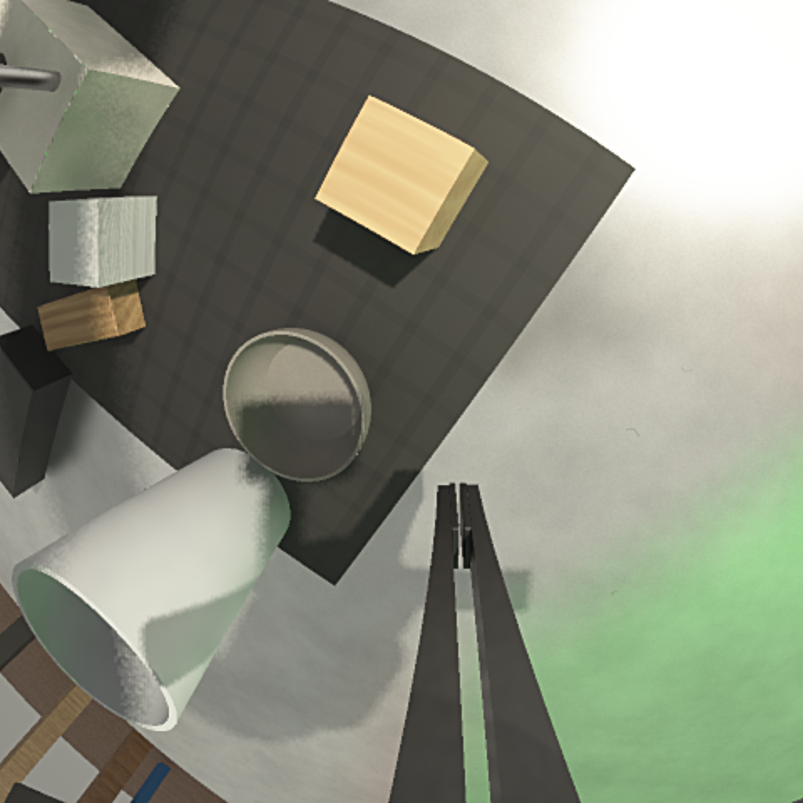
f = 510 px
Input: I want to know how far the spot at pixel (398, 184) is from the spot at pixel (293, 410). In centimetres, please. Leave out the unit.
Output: 11
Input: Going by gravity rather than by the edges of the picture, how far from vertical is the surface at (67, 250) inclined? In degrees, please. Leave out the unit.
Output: 90
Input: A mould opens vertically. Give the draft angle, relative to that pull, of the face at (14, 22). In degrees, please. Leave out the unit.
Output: 90
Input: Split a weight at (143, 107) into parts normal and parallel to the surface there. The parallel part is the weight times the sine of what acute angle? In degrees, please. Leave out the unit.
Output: 90
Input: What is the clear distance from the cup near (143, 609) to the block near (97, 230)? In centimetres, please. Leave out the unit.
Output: 8
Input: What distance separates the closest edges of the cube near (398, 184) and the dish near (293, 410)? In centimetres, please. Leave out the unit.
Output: 4
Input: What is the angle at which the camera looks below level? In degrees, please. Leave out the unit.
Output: 64
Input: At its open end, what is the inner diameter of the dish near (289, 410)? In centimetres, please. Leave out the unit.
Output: 6
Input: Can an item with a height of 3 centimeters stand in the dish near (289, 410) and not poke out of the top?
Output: No
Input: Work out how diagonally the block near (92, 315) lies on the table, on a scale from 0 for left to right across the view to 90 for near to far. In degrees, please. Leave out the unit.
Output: 9
